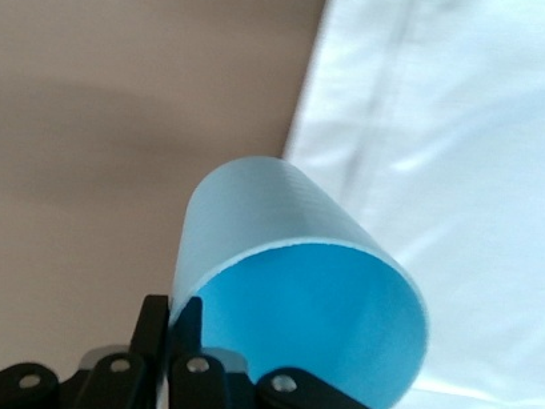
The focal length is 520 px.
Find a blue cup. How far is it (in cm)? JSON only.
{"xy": [300, 280], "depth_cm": 22.5}
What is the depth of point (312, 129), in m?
0.294
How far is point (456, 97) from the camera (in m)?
0.288
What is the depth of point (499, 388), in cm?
36.0
